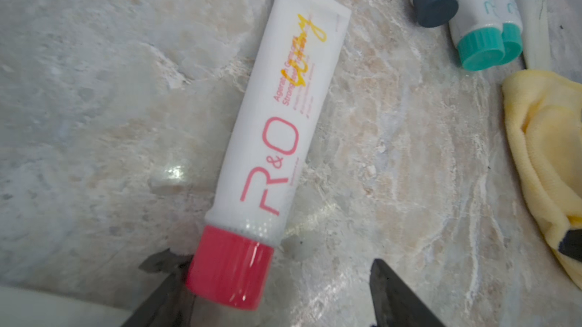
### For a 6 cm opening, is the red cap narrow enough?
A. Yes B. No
A.

